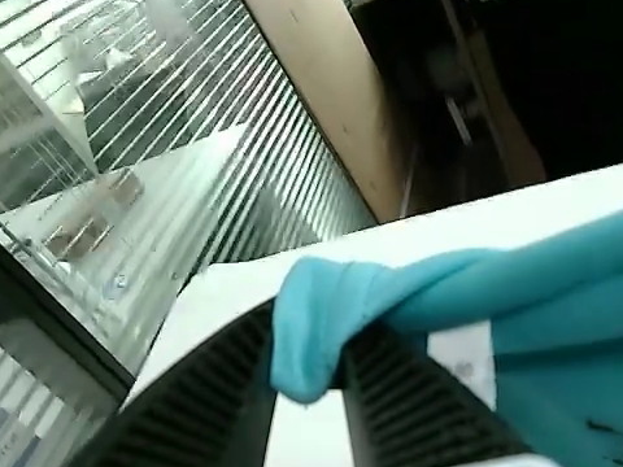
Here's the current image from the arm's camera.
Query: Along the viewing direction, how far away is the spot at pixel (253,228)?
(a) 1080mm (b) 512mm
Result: (a)
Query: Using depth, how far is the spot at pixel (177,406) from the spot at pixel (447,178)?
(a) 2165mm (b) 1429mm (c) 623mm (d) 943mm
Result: (a)
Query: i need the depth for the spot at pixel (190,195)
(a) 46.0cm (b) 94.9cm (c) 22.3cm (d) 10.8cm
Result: (b)
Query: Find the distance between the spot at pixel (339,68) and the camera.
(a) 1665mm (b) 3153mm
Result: (a)
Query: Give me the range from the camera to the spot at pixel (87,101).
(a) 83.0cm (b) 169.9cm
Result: (a)
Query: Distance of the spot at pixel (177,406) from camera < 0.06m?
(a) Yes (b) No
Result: (b)
